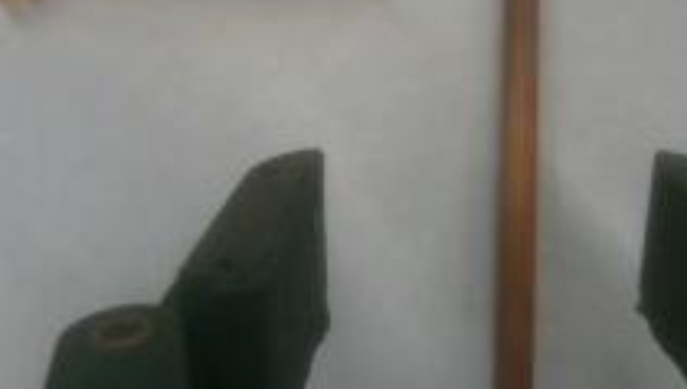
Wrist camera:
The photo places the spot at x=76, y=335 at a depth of 71 millimetres.
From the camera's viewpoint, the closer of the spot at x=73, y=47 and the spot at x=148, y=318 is the spot at x=148, y=318.
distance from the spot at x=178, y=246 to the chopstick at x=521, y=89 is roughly 72 millimetres
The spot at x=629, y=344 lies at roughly 126 millimetres from the camera.
